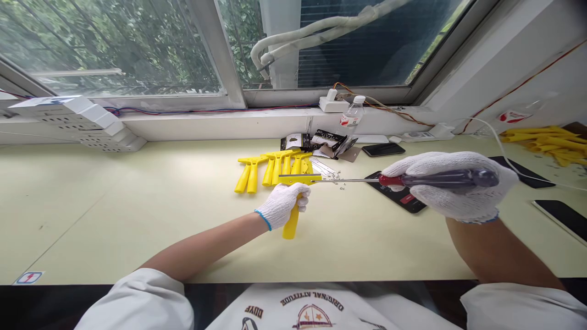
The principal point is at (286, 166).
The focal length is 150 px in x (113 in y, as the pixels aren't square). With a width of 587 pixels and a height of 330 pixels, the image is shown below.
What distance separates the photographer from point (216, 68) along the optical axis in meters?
0.48

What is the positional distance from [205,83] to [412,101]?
2.660 feet

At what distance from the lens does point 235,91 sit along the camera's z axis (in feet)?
1.72

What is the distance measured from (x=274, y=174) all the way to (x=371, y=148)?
53.7 centimetres

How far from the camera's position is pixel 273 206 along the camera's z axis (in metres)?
0.27

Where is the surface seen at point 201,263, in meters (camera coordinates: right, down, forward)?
(-0.156, 0.238, 0.269)

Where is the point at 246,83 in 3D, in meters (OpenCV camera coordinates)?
(-0.278, -0.776, 1.035)

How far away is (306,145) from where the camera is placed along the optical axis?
1.811 feet

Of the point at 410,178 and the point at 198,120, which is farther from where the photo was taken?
the point at 198,120

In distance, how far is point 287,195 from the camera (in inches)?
11.13

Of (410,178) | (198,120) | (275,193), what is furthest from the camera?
(198,120)

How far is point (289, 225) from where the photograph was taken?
1.059 feet

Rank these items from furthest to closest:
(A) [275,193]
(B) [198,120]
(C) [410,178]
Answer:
(B) [198,120]
(A) [275,193]
(C) [410,178]

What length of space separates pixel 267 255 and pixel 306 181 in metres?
0.24

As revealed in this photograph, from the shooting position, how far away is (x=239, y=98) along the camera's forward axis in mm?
545

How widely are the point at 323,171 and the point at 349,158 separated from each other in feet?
0.44

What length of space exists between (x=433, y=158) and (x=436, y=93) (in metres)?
0.64

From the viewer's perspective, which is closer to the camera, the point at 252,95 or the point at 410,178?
the point at 410,178

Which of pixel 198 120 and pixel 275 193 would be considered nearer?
pixel 275 193

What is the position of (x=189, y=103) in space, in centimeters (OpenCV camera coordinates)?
(-37.3, -32.1, 56.8)

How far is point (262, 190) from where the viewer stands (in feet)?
1.50

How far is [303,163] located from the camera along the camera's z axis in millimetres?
519

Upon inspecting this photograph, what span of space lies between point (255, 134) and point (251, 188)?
30.9 centimetres
